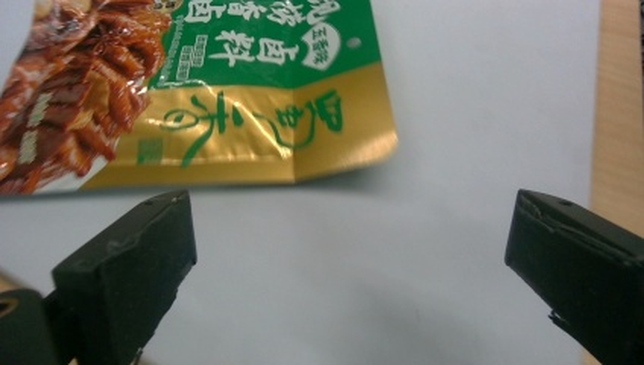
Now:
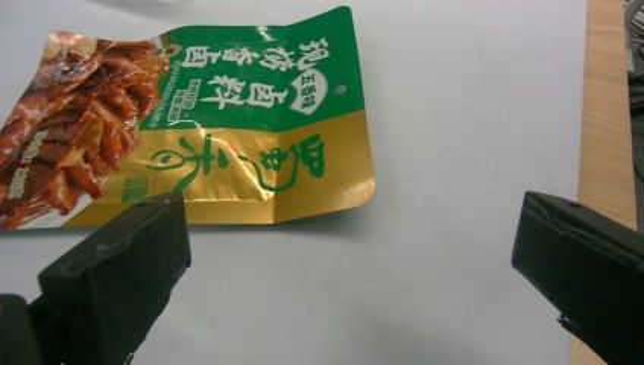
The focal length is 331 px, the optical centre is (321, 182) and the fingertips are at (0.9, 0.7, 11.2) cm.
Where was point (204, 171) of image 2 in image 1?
[219, 129]
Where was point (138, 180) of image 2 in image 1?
[152, 141]
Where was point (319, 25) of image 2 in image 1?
out of view
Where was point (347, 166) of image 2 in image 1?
[365, 120]
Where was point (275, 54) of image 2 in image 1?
[283, 8]
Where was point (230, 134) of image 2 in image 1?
[242, 92]
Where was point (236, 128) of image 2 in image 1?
[248, 85]
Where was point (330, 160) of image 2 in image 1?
[348, 115]
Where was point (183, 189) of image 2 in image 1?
[198, 149]
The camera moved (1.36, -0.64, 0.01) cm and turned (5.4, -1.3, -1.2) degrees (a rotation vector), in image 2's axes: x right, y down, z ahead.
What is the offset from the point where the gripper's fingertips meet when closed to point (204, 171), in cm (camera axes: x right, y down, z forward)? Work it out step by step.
In image 1: (219, 129)
Lens distortion: small
Corrected for the turn = (219, 129) rotated by (-5.4, 1.3, 1.2) degrees = (229, 159)
Parallax in x = 229 − 204 = 25 px
Pixels from centre = 229 − 321 = -92 px
Depth = (focal length × move right − pixels from centre × move ahead) / parallax = (331 × 1.36 − (-92) × 0.01) / 25 = (450.16 − (-0.92)) / 25 = 451.08 / 25 = 18.0 cm
Right of the camera = (x − centre x) × depth / focal length = (204 − 321) × 18.0 / 331 = -6.4 cm
Down from the camera = (y − centre y) × depth / focal length = (171 − 182) × 18.0 / 331 = -0.6 cm
From the fingertips = (right, down, depth) − fingertips = (-6.4, -0.6, 18.0) − (0.9, 0.7, 11.2) = (-7.3, -1.3, 6.8) cm
Between the fingers? no
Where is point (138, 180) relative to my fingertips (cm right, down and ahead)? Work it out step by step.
In image 1: (152, 141)
Lens distortion: small
Corrected for the turn = (152, 141) rotated by (-5.4, 1.3, 1.2) degrees = (163, 169)
Parallax in x = 163 − 138 = 25 px
Pixels from centre = 163 − 321 = -158 px
Depth = (focal length × move right − pixels from centre × move ahead) / parallax = (331 × 1.36 − (-158) × 0.01) / 25 = (450.16 − (-1.58)) / 25 = 451.74 / 25 = 18.1 cm
Right of the camera = (x − centre x) × depth / focal length = (138 − 321) × 18.1 / 331 = -10.0 cm
Down from the camera = (y − centre y) × depth / focal length = (180 − 182) × 18.1 / 331 = -0.1 cm
From the fingertips = (right, down, depth) − fingertips = (-10.0, -0.1, 18.1) − (0.9, 0.7, 11.2) = (-10.9, -0.8, 6.9) cm
Between the fingers? no
